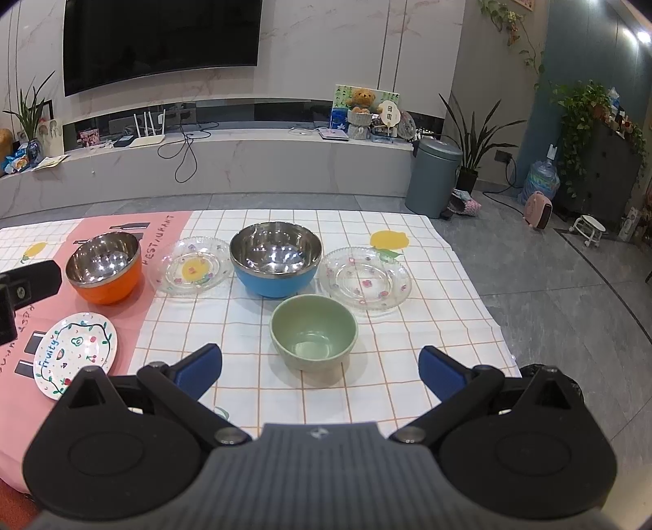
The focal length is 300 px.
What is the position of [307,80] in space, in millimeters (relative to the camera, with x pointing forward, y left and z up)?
(1437, 76, 1058)

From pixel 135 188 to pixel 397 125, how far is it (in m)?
1.515

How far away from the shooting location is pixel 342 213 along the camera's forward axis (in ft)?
2.123

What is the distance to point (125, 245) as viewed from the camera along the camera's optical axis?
0.398 meters

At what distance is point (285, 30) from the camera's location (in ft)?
4.034

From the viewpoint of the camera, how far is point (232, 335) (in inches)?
14.65

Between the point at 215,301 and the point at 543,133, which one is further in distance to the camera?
the point at 543,133

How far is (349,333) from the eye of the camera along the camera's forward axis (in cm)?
34.2

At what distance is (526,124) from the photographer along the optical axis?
5.421 ft

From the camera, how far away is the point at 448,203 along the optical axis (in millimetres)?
1546

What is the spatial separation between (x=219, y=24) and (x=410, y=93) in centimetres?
114.3

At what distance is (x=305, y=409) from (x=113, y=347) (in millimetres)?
251

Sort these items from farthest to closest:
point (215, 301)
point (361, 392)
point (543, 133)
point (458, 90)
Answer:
point (543, 133)
point (458, 90)
point (215, 301)
point (361, 392)

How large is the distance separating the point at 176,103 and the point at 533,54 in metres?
2.344

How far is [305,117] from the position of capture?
5.306 ft

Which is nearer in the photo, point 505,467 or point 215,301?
point 505,467

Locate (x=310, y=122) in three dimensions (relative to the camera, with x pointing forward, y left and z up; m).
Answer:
(1.642, 0.063, 0.893)

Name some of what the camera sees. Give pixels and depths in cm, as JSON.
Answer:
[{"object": "checked cloth", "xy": [285, 391], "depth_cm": 32.0}]
